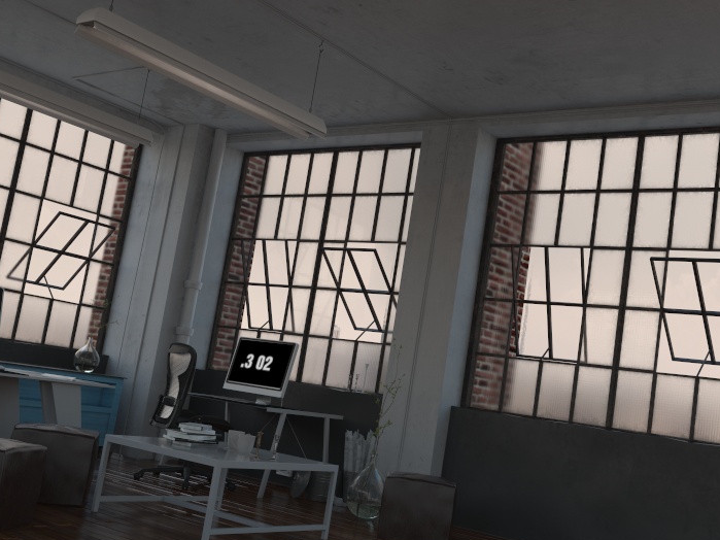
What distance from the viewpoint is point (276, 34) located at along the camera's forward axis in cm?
642

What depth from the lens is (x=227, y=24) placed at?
638cm

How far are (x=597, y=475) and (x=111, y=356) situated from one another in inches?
199

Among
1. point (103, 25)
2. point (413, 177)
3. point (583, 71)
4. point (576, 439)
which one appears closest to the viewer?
point (103, 25)

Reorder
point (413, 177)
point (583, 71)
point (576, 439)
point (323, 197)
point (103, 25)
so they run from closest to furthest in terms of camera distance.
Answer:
point (103, 25) < point (583, 71) < point (576, 439) < point (413, 177) < point (323, 197)

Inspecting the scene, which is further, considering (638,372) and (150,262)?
(150,262)

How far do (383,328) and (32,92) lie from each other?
11.7 feet

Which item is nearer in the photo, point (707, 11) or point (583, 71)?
point (707, 11)

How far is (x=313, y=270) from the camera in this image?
868 centimetres

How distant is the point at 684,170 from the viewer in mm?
6589

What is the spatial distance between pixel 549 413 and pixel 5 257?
16.7 ft

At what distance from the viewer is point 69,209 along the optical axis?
1504 inches

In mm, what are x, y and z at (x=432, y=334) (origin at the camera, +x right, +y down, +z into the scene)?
(579, 516, 7303)

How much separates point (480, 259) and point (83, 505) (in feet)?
11.8

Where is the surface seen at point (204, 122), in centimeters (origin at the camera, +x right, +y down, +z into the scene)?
(-151, -144, 901)

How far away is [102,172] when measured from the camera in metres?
9.28

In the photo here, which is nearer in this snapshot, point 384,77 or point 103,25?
point 103,25

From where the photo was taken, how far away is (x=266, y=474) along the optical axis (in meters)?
7.15

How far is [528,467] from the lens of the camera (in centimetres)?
672

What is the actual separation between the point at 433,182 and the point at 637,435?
8.72ft

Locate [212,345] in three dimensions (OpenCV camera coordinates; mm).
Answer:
(-1474, 760, 9298)

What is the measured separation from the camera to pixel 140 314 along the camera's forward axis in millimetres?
9063

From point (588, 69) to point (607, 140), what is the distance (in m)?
1.08
